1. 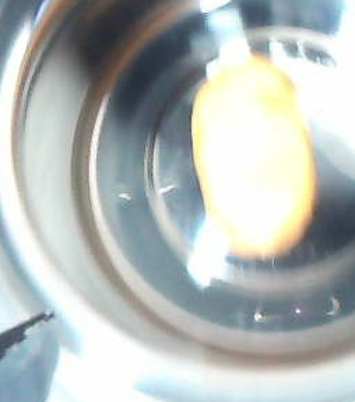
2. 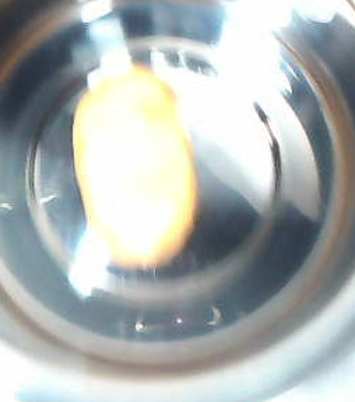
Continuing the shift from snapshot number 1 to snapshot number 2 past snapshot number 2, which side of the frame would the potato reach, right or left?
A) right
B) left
B
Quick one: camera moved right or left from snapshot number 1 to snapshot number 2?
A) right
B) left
A
